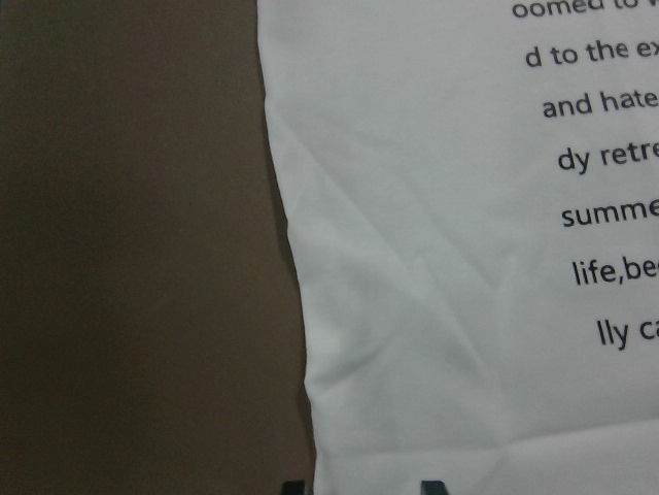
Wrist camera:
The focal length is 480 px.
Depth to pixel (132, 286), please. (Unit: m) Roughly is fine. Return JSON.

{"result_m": 0.17}

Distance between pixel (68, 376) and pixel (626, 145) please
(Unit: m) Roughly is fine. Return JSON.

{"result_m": 0.23}

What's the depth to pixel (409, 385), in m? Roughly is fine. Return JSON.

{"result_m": 0.17}

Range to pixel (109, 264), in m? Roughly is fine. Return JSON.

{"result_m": 0.18}

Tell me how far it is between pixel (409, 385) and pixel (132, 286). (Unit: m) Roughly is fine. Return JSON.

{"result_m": 0.11}

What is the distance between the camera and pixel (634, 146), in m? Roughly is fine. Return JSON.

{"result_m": 0.19}

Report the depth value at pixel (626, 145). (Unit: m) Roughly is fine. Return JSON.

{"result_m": 0.19}

